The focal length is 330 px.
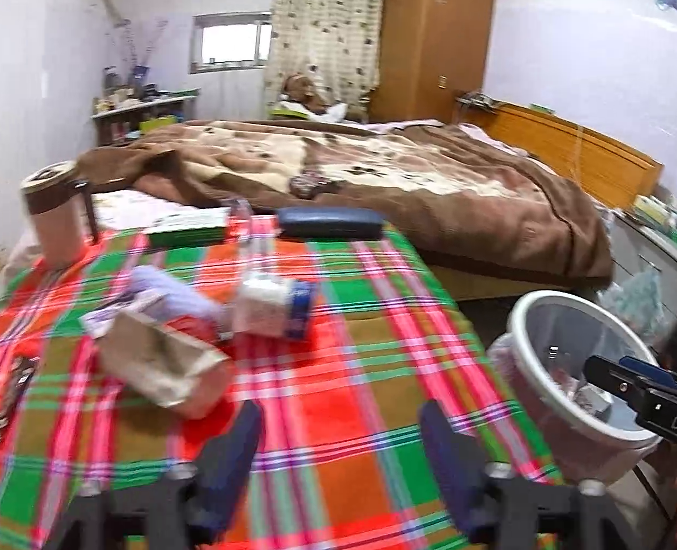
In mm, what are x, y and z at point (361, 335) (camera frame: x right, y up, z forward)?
(20, -51, 279)

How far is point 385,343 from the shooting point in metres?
0.27

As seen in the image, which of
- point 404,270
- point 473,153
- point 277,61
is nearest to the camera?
point 404,270

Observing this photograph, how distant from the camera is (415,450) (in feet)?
0.62

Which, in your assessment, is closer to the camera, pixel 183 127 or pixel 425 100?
pixel 183 127

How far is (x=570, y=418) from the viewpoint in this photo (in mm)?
215

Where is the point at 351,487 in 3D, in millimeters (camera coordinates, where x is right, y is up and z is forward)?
(7, -123, 165)

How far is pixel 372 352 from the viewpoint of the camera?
10.34 inches

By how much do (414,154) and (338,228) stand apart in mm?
1064

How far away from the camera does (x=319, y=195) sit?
0.75 metres

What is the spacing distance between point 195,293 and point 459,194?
72.8cm

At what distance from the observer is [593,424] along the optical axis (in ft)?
0.66

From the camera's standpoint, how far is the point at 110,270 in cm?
33.5

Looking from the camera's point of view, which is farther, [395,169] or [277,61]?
[277,61]

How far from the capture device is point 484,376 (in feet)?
0.81

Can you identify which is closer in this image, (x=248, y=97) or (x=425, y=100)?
(x=425, y=100)

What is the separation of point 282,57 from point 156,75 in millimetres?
1004

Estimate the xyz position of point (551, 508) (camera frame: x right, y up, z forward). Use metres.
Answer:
(0.053, -0.055, 0.054)

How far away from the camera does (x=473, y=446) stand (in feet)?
0.27

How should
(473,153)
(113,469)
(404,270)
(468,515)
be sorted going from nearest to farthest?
(468,515) < (113,469) < (404,270) < (473,153)

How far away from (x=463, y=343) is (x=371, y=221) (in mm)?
219

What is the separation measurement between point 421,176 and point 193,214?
2.663ft

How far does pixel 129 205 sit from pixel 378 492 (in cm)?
77.0
